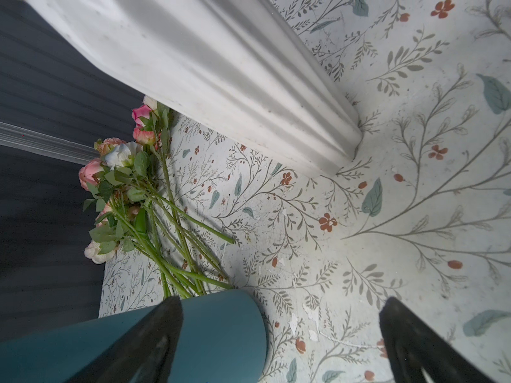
(1) If pixel rows were numbered from the bottom of the photo upward, which of the white vase located at 217,57 or the blue vase located at 221,350 would sit on a lower-numbered row?
Solution: the blue vase
(2) Assuming the blue vase located at 221,350 and the white vase located at 217,57 were identical in real size, which would cover more pixels, the white vase located at 217,57 or the blue vase located at 221,350?
Solution: the white vase
(3) Cutting a taut straight cable from the camera to each object, which object, the blue vase located at 221,350 or the white vase located at 217,57, gets the shorter cable?
Solution: the white vase
(4) Sliding a ruler held flat across the picture from its top edge downward, which of the white vase located at 217,57 or the blue vase located at 221,350 does the ruler reach first?
Solution: the white vase
